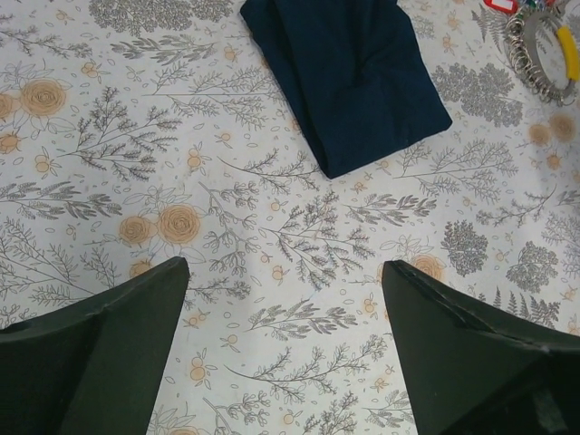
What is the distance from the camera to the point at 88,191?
32.9 cm

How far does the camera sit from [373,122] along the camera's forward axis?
36.2 centimetres

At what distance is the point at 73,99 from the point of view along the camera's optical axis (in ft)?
1.127

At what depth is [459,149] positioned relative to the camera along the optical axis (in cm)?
41.8

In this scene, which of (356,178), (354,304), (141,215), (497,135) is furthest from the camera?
(497,135)

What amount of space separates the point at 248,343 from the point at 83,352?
0.267 m

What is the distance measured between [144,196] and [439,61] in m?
0.386

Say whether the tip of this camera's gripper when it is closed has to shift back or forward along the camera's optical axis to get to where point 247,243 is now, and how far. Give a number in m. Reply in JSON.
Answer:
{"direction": "forward", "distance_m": 0.198}

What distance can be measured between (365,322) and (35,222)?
324 millimetres

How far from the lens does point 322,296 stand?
35.1 cm

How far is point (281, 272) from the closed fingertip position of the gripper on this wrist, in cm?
20.1

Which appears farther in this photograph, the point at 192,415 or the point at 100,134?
the point at 100,134

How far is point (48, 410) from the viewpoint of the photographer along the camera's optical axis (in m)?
0.067

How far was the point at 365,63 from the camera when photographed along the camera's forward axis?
376 mm

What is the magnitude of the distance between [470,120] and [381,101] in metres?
0.141

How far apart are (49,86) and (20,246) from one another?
15.8 cm

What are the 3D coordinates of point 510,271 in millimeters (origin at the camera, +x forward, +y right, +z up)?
(397, 249, -55)

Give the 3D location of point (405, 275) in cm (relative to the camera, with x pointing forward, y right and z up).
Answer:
(12.6, 4.0, -1.9)

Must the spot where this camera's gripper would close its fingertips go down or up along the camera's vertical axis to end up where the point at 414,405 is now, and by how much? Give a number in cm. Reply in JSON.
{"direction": "down", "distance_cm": 4.2}

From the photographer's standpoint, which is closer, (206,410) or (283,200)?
(206,410)

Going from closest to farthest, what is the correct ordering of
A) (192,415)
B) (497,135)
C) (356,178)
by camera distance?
(192,415) < (356,178) < (497,135)

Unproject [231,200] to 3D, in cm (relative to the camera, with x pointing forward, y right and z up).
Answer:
(35.3, -6.1, 2.2)

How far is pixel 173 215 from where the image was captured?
33.9 cm

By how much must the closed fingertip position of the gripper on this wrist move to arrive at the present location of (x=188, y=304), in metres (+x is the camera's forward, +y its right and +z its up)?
(0.176, -0.093, -0.058)

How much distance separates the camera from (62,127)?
33.6 cm

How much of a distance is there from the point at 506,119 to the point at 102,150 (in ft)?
1.540

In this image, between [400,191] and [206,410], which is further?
[400,191]
